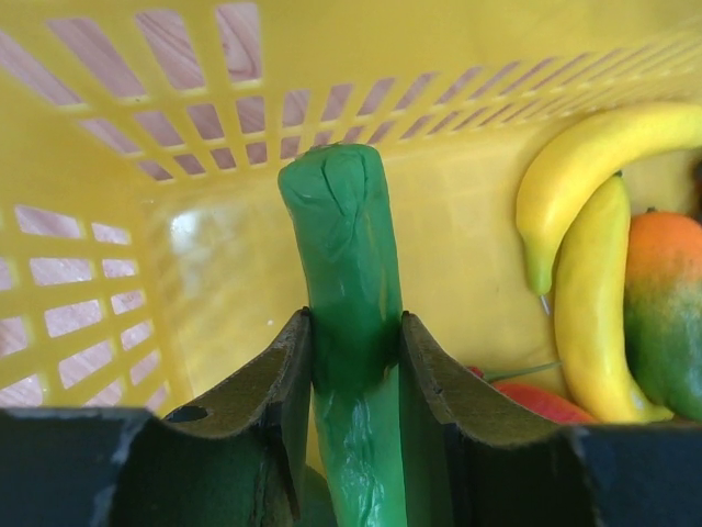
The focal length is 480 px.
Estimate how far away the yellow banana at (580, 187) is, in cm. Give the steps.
Physical size ≈ 12.2 cm
Edge pixels: (523, 239), (678, 102)
Size in pixels = sqrt((678 - 523)^2 + (239 - 102)^2) = 207 px
Depth = focal length * physical size / size in pixels = 480 * 12.2 / 207 = 28.3 cm
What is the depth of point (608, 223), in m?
0.265
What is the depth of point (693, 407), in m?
0.266
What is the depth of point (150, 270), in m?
0.231
